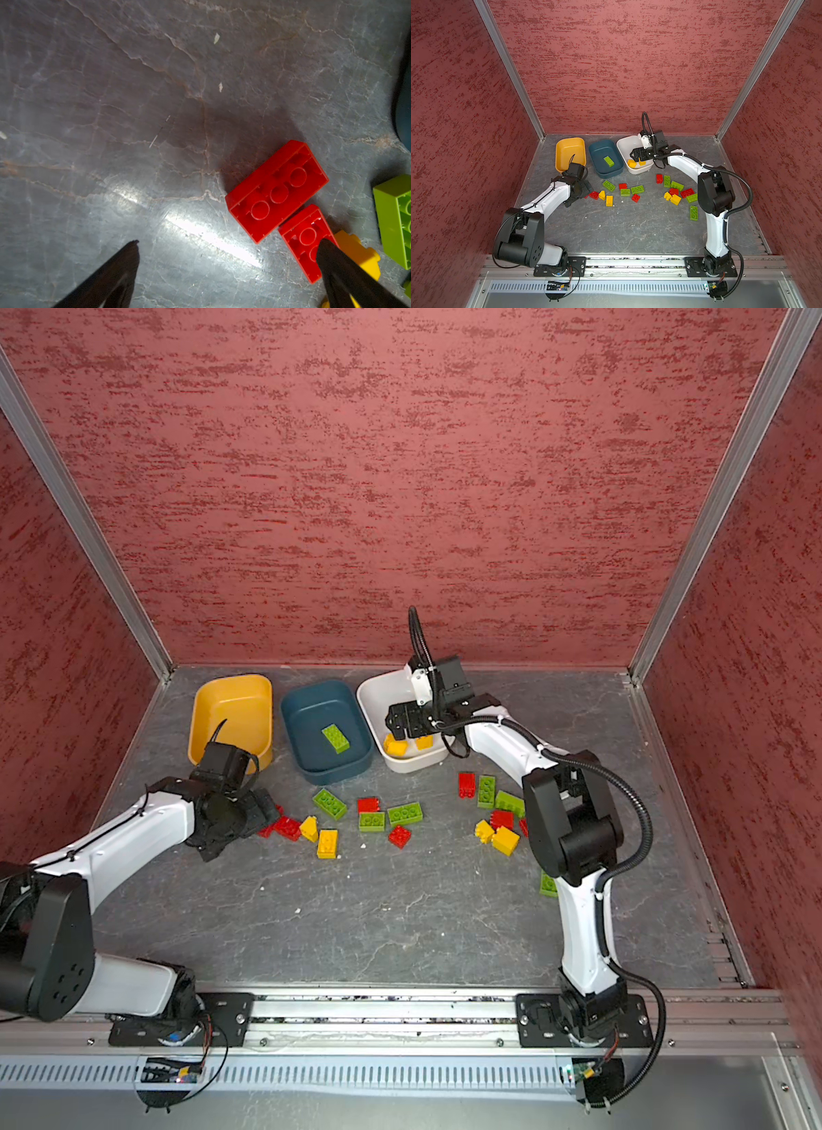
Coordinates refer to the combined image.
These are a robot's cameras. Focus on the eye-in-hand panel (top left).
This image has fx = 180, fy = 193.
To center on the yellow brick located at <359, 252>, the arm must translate right.
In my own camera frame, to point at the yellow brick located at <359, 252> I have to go down.
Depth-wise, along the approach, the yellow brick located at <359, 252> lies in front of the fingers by 2.5 centimeters.
